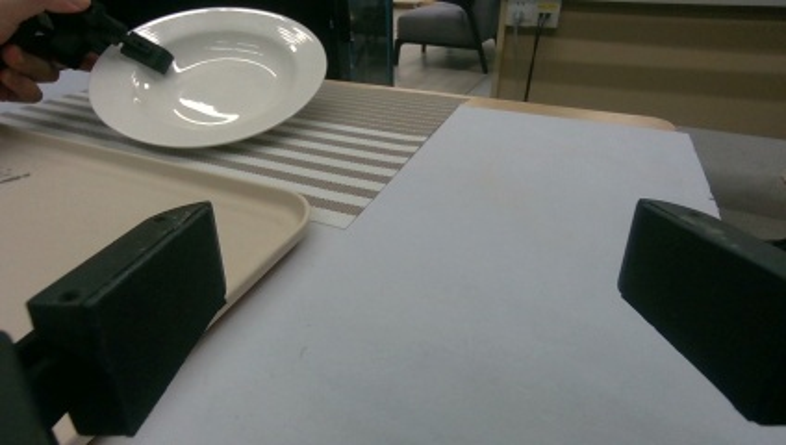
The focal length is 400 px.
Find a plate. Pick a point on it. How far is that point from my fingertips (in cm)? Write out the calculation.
Where the fingertips would meet: at (424, 245), depth ≈ 11.2 cm
Plate: at (208, 75), depth ≈ 40.6 cm
Ahead = object depth - fingertip depth = 40.6 - 11.2 = 29.4 cm
Right of the fingertips ≈ -19.5 cm
Down from the fingertips ≈ -15.6 cm
Distance = √(ahead² + right² + down²) = √(29.4² + (-19.5)² + (-15.6)²) = 38.6 cm
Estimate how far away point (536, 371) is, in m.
0.16
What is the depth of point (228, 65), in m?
0.41
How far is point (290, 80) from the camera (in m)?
0.40
